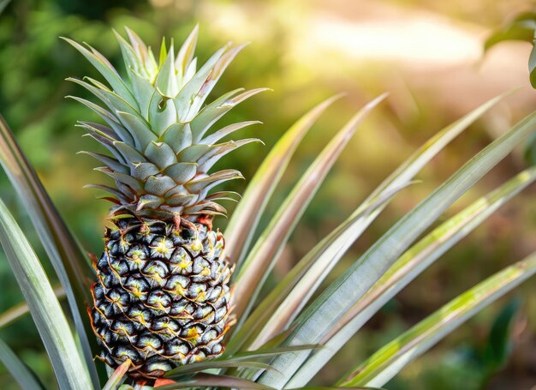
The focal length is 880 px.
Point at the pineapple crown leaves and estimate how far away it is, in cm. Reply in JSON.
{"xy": [163, 127], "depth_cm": 73.9}
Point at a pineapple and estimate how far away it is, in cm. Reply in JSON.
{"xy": [162, 205], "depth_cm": 75.1}
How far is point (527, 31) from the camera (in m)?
0.978
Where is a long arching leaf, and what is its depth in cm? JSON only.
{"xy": [289, 218], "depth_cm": 87.4}
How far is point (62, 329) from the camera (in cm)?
70.7
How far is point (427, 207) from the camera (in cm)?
74.3
